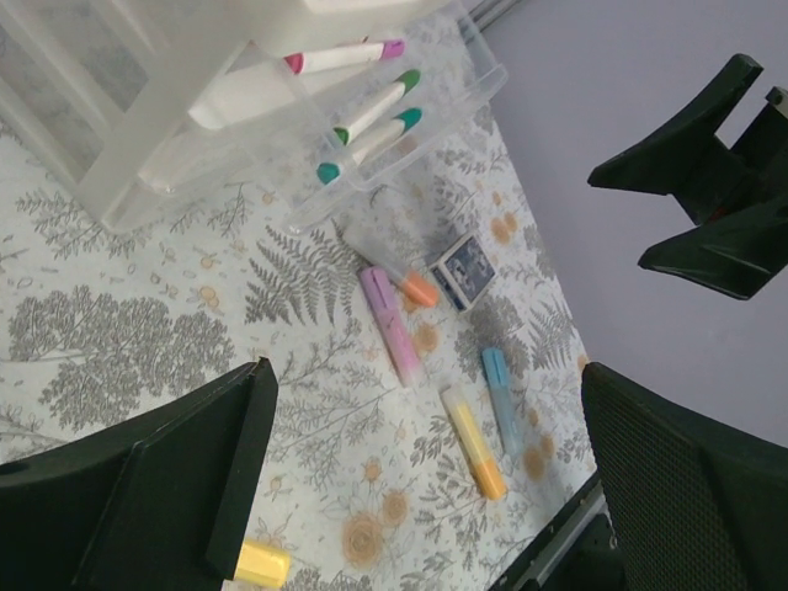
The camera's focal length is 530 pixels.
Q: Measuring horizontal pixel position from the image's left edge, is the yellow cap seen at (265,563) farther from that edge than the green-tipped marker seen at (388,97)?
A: no
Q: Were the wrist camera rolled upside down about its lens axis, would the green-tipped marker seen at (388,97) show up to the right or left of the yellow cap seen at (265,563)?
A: left
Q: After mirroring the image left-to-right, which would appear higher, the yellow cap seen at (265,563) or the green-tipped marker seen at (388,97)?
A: the green-tipped marker
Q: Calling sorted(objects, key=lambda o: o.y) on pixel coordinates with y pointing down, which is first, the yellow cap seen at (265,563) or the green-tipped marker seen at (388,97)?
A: the green-tipped marker
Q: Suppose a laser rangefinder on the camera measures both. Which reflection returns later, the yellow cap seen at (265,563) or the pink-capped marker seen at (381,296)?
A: the pink-capped marker
